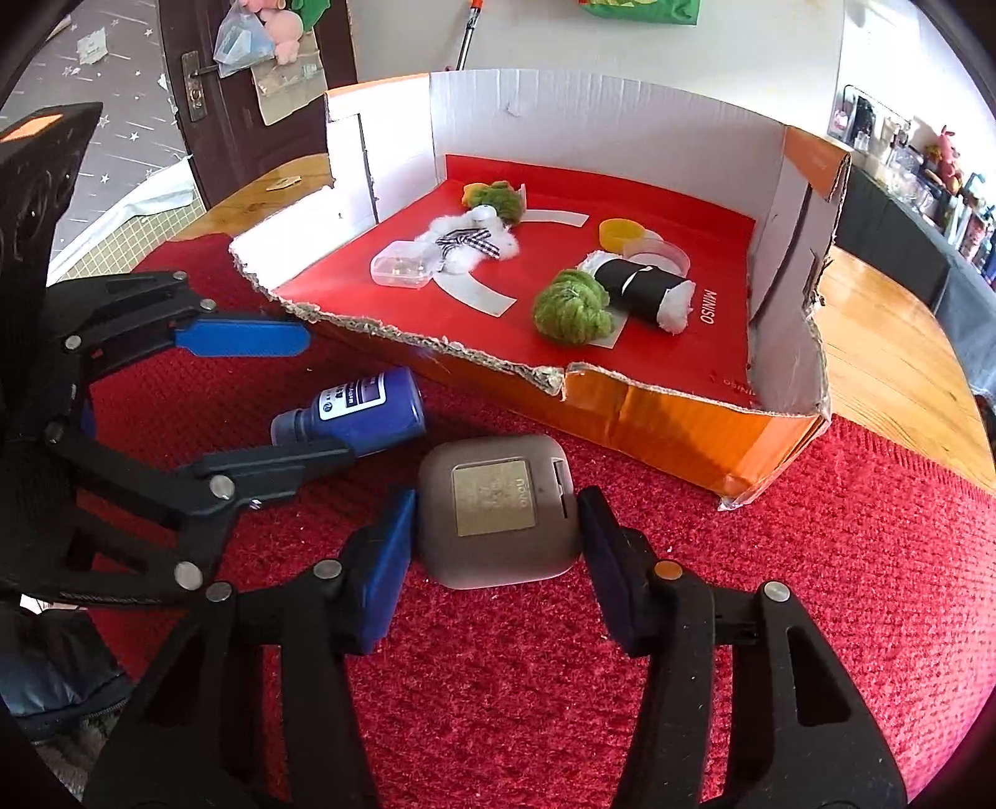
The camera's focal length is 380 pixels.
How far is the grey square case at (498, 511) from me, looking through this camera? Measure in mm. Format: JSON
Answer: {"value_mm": 105}
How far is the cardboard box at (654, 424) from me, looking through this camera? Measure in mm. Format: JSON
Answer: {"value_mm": 94}
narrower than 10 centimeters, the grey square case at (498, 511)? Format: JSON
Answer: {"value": true}
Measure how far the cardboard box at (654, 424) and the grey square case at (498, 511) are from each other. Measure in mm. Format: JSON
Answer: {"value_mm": 49}
